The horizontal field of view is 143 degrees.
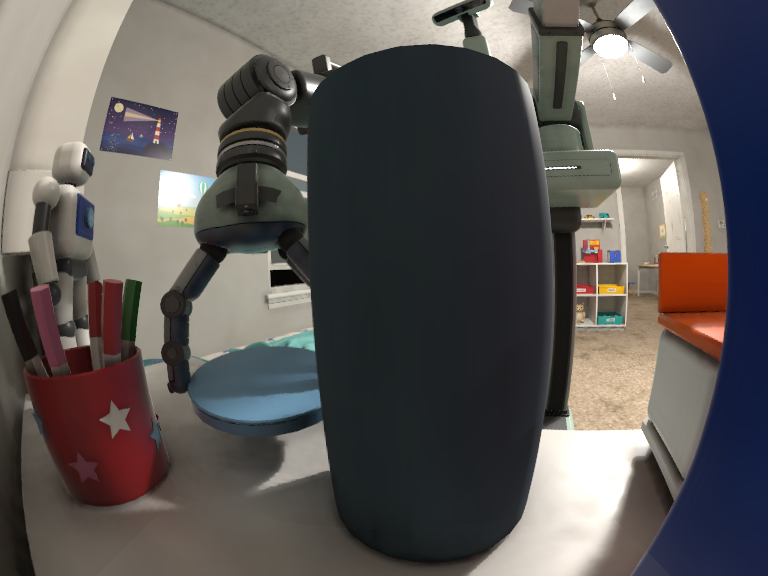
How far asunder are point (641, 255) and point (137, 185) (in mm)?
8215

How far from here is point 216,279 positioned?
5.165ft

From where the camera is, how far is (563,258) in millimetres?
780

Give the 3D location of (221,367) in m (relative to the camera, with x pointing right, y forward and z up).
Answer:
(-0.127, 0.211, -0.062)

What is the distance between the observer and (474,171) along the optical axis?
86mm

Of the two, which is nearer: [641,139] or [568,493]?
[568,493]

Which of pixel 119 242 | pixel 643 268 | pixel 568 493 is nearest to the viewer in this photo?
pixel 568 493

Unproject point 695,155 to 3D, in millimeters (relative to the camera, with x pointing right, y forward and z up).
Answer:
(3886, 2138, 1653)

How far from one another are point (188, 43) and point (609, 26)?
7.989 feet

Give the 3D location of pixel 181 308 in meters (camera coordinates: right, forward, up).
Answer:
(-0.140, 0.181, -0.014)

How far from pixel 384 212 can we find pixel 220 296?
5.840ft

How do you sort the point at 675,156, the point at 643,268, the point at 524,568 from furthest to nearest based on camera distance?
the point at 643,268
the point at 675,156
the point at 524,568

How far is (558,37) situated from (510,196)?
55.6cm

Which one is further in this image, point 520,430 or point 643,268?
point 643,268

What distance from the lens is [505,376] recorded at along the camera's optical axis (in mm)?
92

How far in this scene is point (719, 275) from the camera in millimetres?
114

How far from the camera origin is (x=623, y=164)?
391.3cm

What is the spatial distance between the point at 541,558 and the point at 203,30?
7.972 ft

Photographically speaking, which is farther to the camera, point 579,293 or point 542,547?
point 579,293

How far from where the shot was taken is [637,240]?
17.306 ft

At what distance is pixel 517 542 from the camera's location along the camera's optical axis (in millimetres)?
100

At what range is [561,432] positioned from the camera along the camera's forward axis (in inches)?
7.50

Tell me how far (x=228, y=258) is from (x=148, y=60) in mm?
1303
